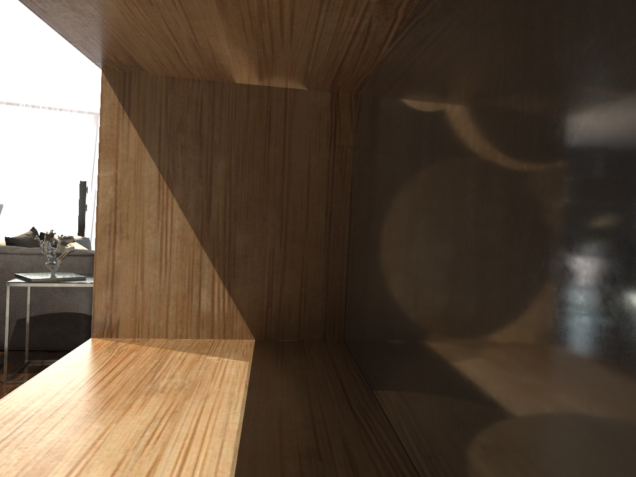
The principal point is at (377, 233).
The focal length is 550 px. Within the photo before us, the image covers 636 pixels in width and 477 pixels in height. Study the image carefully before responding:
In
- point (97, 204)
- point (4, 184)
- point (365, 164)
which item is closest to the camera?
point (365, 164)

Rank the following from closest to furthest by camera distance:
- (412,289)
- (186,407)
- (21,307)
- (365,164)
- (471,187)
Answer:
(471,187), (412,289), (186,407), (365,164), (21,307)

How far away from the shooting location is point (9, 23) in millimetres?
4615

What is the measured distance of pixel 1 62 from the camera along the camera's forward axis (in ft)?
19.5

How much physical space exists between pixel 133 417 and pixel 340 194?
1.09 feet

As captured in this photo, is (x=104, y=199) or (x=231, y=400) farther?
(x=104, y=199)

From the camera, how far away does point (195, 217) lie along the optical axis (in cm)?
60

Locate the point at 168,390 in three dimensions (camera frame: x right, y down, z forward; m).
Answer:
(-0.16, 0.12, 0.43)

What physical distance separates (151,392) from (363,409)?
16 cm

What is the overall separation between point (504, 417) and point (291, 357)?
1.22ft

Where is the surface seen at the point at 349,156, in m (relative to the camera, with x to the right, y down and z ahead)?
(-0.03, -0.09, 0.63)

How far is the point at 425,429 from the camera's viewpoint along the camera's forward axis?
0.30 m

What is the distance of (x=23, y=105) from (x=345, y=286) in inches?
378

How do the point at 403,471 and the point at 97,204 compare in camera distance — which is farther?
the point at 97,204

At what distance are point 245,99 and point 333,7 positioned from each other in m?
0.26

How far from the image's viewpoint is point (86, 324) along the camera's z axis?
367 cm

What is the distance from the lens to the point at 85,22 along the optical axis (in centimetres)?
43

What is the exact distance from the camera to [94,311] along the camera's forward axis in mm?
581

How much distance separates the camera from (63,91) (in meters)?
7.31

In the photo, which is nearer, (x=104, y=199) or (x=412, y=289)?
(x=412, y=289)

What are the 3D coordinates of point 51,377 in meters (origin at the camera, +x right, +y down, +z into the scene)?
(-0.27, 0.12, 0.44)

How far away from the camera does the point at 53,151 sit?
28.0 ft

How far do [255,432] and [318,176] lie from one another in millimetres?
330
